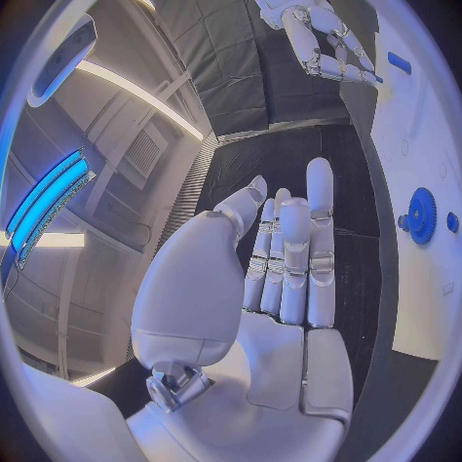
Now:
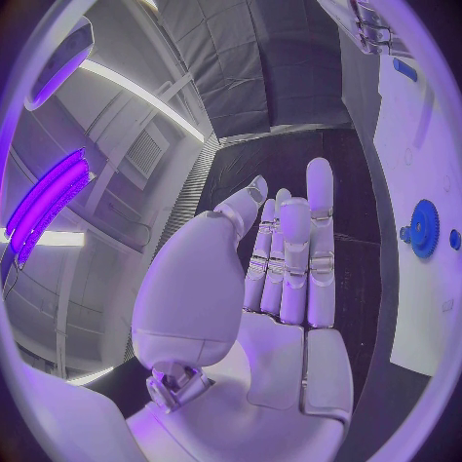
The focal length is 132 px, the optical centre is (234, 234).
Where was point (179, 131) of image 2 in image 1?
[178, 130]
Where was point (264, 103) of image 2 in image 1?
[262, 101]
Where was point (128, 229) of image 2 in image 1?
[128, 229]
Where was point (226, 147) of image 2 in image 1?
[225, 145]
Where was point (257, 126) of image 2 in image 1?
[256, 123]
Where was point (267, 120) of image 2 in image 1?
[266, 117]
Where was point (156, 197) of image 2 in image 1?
[155, 196]
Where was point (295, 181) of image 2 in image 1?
[295, 179]
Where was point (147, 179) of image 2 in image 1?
[146, 179]
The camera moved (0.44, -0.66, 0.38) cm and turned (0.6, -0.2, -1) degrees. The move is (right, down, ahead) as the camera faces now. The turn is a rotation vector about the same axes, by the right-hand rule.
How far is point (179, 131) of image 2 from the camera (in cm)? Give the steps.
Same point in image 1: (178, 130)
Lens distortion: too large to triangulate
Estimated depth ≈ 163.7 cm
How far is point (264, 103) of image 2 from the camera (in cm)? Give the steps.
Same point in image 1: (262, 101)
Lens distortion: too large to triangulate
Estimated depth ≈ 97.6 cm
